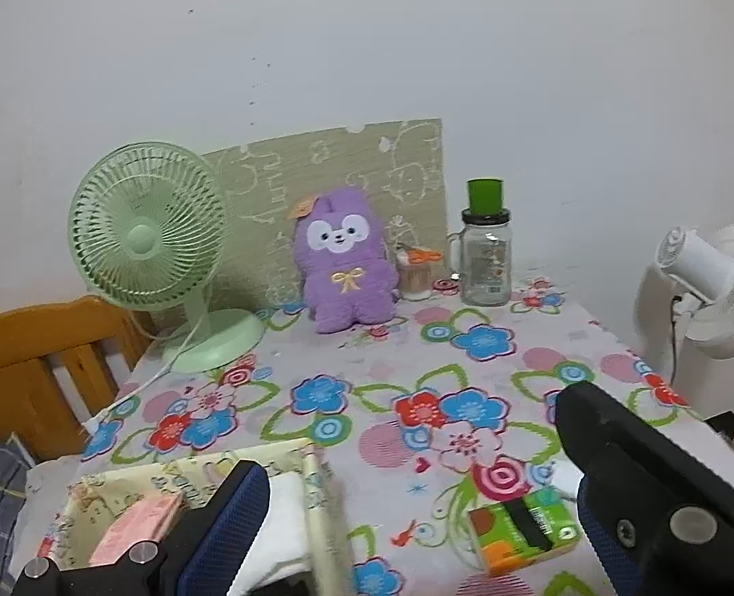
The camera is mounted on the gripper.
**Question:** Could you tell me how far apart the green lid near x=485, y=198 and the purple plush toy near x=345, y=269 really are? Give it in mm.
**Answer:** roughly 223 mm

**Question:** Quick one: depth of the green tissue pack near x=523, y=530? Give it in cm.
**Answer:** roughly 24.6 cm

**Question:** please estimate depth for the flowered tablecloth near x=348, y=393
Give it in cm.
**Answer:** roughly 47.0 cm

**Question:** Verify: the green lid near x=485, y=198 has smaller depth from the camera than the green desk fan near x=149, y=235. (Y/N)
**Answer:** N

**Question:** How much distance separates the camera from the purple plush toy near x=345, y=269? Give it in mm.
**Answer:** roughly 601 mm

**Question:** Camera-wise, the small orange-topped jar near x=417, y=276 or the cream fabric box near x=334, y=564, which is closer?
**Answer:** the cream fabric box

